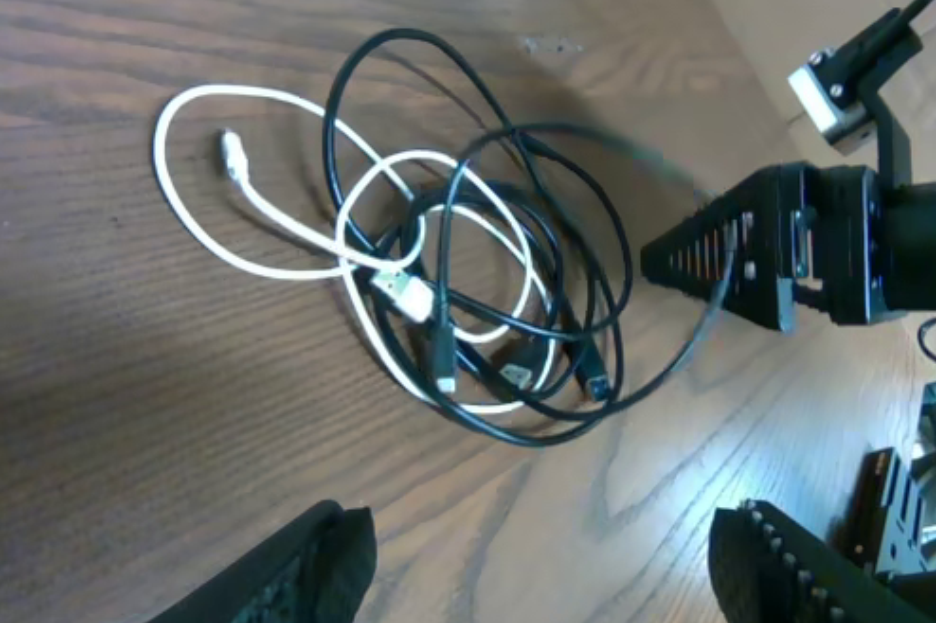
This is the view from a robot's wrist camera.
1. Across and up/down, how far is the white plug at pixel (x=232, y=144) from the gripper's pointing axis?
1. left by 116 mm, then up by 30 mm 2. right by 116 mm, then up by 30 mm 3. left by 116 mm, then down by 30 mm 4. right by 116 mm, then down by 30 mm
1
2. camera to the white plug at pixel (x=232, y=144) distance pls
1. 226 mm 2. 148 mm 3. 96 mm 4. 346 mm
1
